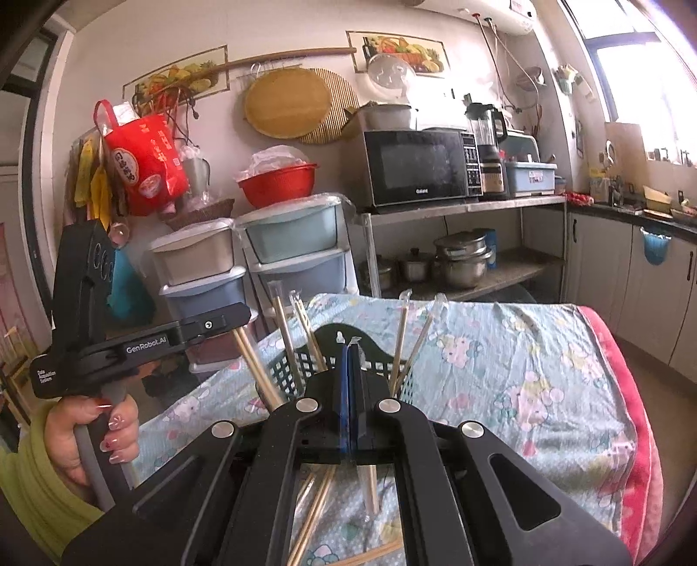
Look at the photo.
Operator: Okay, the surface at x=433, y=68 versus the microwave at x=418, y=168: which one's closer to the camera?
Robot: the microwave at x=418, y=168
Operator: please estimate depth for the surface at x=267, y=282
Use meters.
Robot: 0.87 meters
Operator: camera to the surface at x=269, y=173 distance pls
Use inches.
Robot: 30 inches
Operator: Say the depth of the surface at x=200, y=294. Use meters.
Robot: 0.81 meters
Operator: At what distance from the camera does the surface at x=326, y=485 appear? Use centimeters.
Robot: 25 centimeters
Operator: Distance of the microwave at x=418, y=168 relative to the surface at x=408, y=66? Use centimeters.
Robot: 68 centimeters
